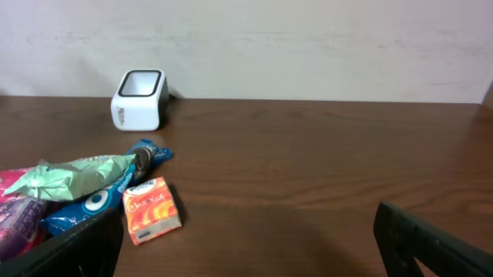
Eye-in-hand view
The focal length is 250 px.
- viewer distance to the mint-green sachet: 24.8 centimeters
- TCP lateral offset to the packet at <152, 218>: left by 9.7 centimeters
- remaining stroke from the jaw tips to the packet at <152, 218>: 13.1 centimeters
- lateral correction for the mint-green sachet: left
